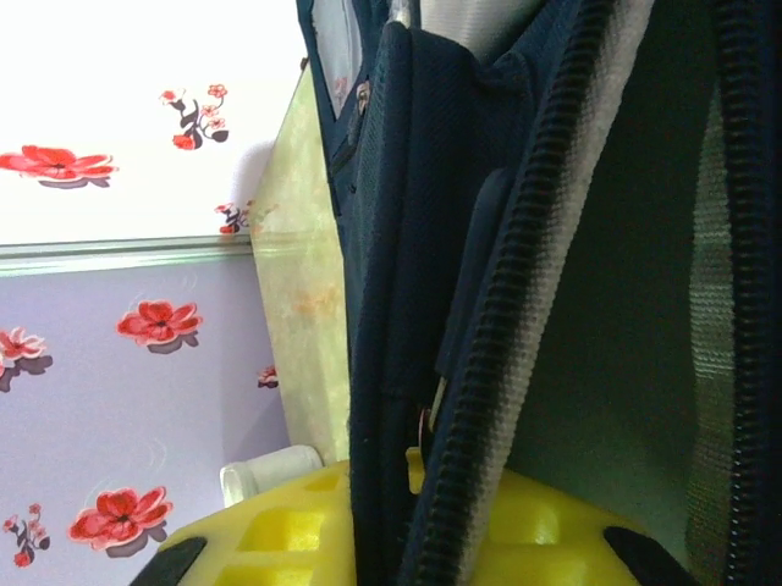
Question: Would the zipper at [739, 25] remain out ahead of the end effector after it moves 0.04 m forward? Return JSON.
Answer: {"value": false}

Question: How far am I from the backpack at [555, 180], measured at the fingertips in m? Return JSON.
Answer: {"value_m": 0.063}

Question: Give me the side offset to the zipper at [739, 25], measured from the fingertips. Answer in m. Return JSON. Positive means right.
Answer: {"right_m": 0.055}

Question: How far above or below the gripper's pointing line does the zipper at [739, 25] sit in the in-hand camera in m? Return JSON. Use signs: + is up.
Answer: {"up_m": 0.080}

